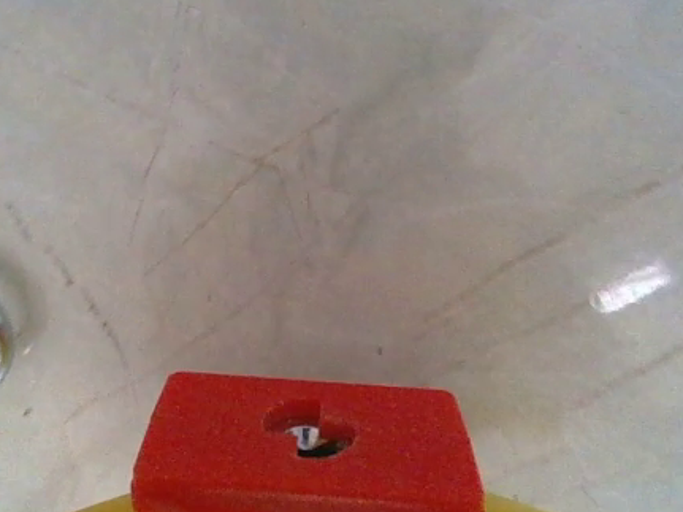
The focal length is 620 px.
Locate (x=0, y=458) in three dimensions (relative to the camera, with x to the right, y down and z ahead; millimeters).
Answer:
(-64, 38, 109)

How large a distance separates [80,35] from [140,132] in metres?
0.015

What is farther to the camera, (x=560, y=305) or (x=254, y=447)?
(x=560, y=305)

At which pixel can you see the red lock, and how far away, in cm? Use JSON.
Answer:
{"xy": [308, 460], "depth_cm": 7.0}

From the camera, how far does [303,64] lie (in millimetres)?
83

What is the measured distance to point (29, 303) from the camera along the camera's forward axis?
3.81 inches

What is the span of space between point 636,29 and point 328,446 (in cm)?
6.4

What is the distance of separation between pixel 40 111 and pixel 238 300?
3.9 centimetres

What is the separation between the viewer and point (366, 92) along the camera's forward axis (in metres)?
0.084

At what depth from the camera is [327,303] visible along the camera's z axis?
0.314 ft

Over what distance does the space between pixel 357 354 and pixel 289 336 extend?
0.011 meters

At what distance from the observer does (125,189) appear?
0.090 meters

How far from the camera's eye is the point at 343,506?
0.066m

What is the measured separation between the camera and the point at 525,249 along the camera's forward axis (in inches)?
3.61

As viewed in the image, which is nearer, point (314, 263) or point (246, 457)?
point (246, 457)

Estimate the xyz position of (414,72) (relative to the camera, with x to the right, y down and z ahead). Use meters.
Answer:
(0.009, -0.024, 0.083)

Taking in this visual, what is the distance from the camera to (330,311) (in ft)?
0.315
